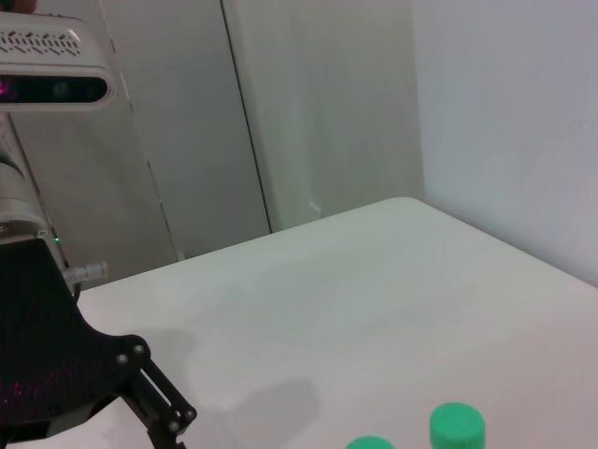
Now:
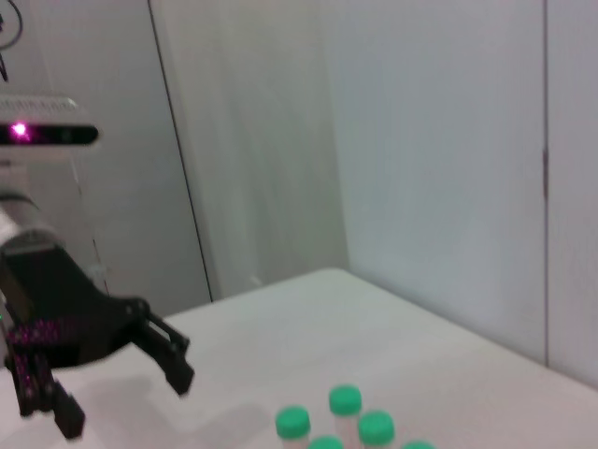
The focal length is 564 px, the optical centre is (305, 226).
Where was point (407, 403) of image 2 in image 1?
[514, 385]
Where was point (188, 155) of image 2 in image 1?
[242, 70]
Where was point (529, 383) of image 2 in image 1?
out of view
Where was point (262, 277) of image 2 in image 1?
[321, 203]
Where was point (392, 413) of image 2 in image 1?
[494, 399]
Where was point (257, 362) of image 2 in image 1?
[314, 316]
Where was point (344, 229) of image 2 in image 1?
[421, 151]
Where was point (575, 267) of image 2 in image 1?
out of view
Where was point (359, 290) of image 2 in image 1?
[439, 226]
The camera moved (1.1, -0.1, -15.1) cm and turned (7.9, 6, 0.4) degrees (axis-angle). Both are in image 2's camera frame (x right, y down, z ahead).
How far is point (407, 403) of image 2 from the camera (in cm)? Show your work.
Match in image 1: (514, 385)
Lens distortion: small
Without the rotation = (514, 385) rotated by (-7.9, -6, -0.4) degrees = (459, 465)
Disparity in y = 465 − 403 = 62 px
Pixels from centre = 465 − 226 = 239 px
Depth = (focal length × move down − pixels from centre × move ahead) / disparity = (564 × (-0.1) − 239 × (-15.1)) / 62 = (-56.4 − (-3608.9)) / 62 = 3552.5 / 62 = 57.3 cm
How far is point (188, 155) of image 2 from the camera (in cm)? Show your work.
Match in image 1: (242, 70)
Lens distortion: small
Without the rotation = (242, 70) rotated by (-7.9, -6, -0.4) degrees = (183, 150)
Disparity in x = 183 − 188 = -5 px, too small to triangulate
Depth ≈ 227.4 cm
